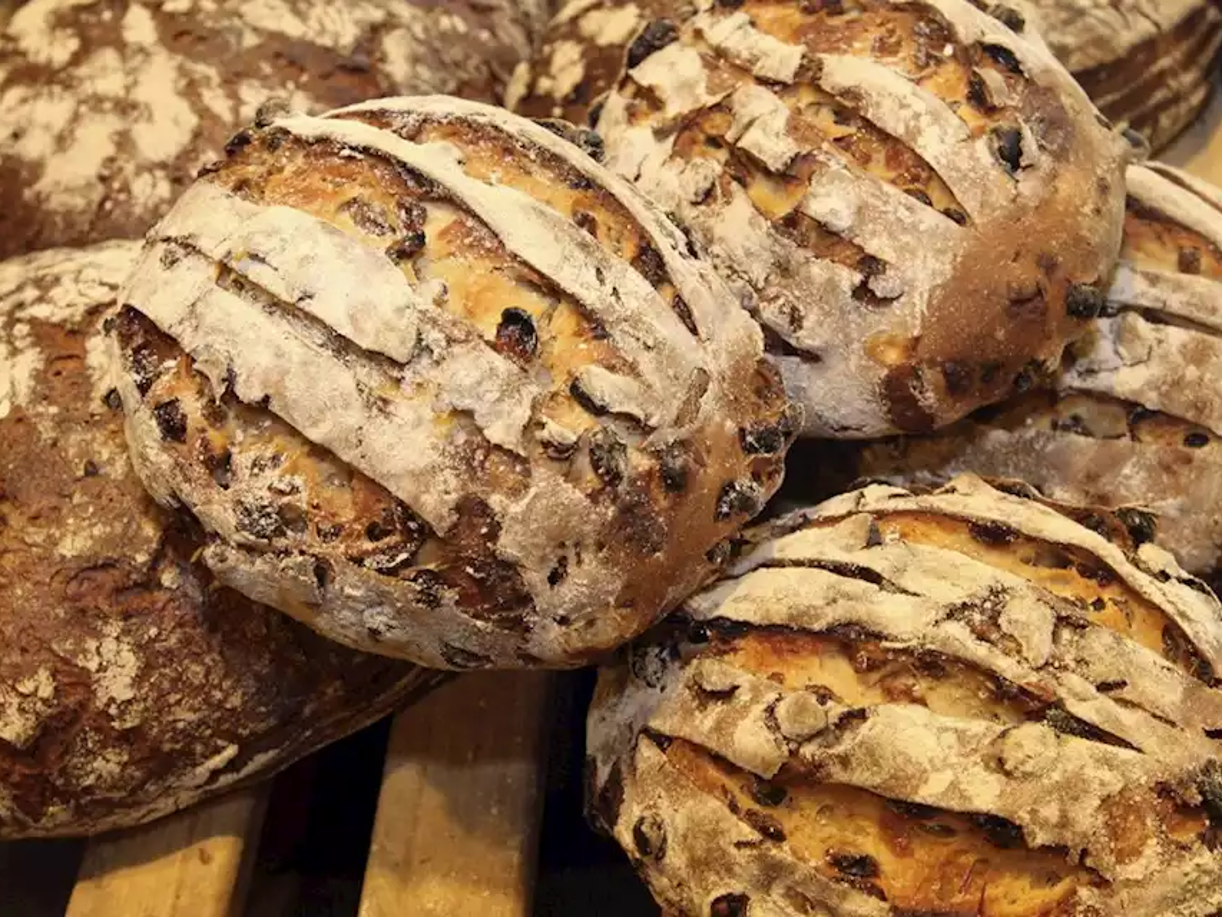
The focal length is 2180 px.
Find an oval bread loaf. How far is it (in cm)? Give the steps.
Pixel: (446, 384)
Edges: (138, 268), (754, 510)
Apparent size = √((754 − 138)² + (510 − 268)²) = 662 px
Real size ≈ 18.0 cm
Distance = focal length × real size / apparent size = 2180 × 18.0 / 662 = 59.3 cm
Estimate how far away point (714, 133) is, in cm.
67.2
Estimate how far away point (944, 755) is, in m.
0.587
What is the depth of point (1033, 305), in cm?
65.6
